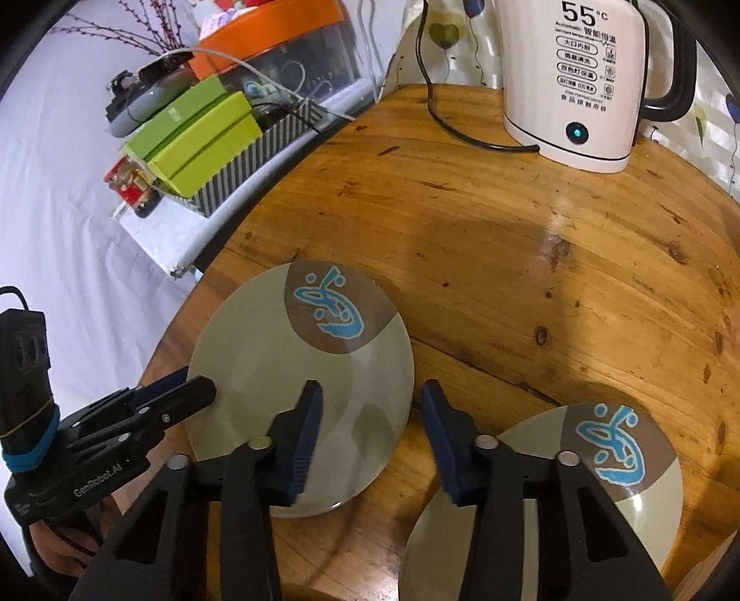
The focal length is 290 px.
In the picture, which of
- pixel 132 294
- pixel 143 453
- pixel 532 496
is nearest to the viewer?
pixel 532 496

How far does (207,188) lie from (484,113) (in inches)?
13.16

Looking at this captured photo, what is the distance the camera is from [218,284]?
0.739 feet

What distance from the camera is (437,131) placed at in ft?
0.80

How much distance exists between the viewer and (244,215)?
336 mm

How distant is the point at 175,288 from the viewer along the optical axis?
0.90 meters

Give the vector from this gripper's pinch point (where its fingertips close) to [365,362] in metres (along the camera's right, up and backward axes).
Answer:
(-0.003, 0.012, -0.012)

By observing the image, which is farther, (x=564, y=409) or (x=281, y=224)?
(x=281, y=224)

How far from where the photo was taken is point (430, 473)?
4.68 inches

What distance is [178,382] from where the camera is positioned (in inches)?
6.48

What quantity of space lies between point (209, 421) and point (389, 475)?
11.4 cm

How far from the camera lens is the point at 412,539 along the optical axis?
9.0 cm

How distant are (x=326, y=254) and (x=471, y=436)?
15.9 centimetres

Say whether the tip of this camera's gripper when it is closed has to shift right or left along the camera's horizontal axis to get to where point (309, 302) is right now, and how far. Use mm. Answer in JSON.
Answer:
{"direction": "left", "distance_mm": 37}

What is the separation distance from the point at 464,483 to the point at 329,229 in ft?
0.63

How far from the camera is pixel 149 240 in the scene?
1.153ft

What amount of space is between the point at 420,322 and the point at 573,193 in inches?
6.48

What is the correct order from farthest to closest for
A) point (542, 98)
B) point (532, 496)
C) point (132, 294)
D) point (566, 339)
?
point (132, 294) → point (542, 98) → point (566, 339) → point (532, 496)

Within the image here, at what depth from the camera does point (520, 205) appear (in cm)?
17.4

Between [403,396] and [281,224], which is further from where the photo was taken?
[281,224]

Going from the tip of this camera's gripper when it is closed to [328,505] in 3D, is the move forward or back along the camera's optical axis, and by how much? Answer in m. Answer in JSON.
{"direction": "back", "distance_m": 0.022}

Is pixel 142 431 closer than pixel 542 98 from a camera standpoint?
Yes

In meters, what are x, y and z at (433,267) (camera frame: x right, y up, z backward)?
(0.039, 0.029, -0.170)

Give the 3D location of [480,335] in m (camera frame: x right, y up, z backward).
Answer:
(0.059, -0.011, -0.143)

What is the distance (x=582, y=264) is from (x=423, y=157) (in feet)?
0.54

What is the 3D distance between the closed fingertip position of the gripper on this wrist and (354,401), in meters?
0.01

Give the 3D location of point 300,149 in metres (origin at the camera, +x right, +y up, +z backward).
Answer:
(-0.099, 0.236, -0.350)
